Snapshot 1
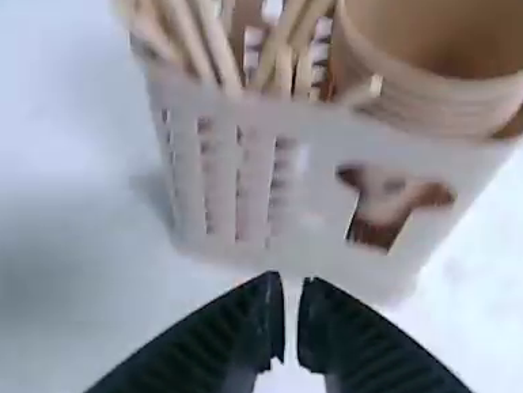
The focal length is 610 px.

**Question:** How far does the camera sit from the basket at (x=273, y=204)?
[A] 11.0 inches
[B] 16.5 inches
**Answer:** [A]

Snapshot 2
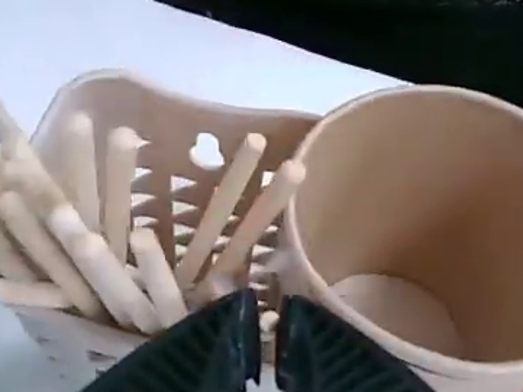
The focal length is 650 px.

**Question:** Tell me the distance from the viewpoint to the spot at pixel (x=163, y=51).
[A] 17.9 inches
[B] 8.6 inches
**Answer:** [A]

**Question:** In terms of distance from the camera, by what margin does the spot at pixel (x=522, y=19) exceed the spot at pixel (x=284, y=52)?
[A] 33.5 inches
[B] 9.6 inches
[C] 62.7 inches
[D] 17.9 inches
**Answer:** [B]

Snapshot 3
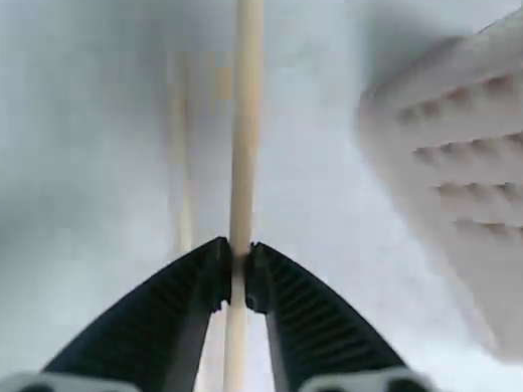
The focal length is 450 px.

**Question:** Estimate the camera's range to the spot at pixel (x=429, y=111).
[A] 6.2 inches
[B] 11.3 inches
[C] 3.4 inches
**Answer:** [A]

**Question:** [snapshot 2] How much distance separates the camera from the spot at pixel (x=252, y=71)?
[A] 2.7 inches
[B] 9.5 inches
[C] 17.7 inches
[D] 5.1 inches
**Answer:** [C]

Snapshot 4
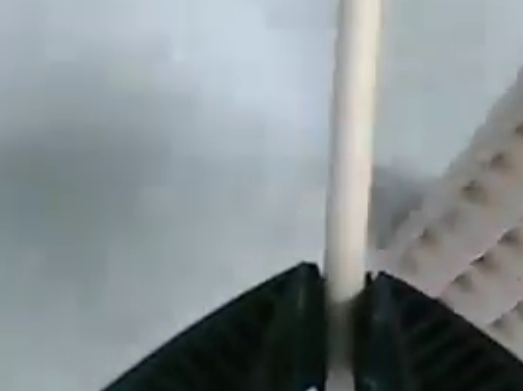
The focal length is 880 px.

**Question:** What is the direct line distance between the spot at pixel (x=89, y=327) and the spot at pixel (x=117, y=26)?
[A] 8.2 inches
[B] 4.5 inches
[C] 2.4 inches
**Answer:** [B]

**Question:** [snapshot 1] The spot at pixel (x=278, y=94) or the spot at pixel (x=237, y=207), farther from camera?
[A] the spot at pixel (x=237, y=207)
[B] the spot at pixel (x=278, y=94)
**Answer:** [A]

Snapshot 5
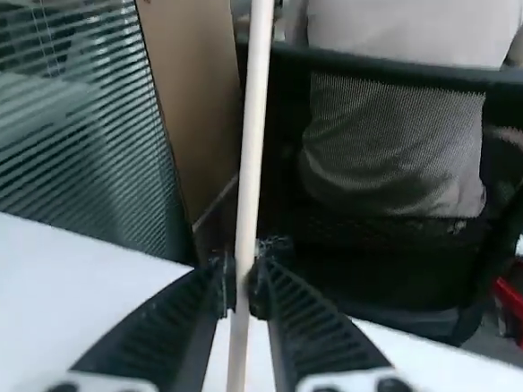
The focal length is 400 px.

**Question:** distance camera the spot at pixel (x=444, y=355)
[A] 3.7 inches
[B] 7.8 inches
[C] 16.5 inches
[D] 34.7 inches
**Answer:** [C]

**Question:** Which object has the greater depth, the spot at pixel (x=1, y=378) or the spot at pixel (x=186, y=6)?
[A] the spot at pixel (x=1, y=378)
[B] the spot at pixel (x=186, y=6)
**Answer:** [B]

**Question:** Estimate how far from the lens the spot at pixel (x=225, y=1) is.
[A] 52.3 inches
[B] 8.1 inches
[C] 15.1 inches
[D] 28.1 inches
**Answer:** [A]

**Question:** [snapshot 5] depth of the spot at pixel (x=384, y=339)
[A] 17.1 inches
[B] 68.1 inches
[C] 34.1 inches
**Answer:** [A]

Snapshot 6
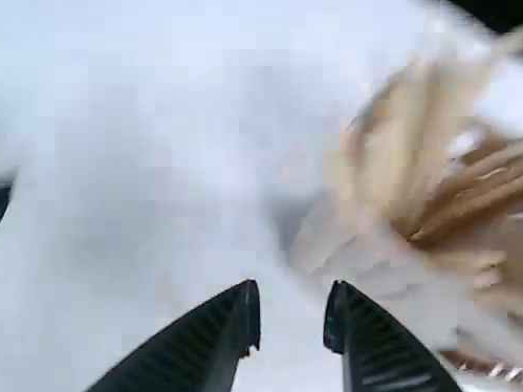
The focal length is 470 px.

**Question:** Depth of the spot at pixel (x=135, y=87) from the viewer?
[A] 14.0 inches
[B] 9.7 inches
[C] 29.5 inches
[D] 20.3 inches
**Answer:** [A]

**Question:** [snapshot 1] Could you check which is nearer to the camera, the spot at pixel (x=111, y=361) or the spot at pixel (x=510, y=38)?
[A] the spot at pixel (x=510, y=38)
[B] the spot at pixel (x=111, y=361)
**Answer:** [A]

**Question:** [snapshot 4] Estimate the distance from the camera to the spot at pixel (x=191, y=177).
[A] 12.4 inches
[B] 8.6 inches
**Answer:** [A]

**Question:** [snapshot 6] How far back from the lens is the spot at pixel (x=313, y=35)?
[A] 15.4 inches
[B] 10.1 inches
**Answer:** [A]

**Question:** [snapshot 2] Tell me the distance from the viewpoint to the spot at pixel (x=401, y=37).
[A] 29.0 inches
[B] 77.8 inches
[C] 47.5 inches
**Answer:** [A]

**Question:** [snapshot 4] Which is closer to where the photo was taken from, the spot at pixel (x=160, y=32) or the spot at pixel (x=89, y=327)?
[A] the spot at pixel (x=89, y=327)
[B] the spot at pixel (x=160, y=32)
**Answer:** [A]

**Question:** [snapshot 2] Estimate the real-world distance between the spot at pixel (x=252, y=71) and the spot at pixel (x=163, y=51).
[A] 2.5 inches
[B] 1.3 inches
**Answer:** [A]

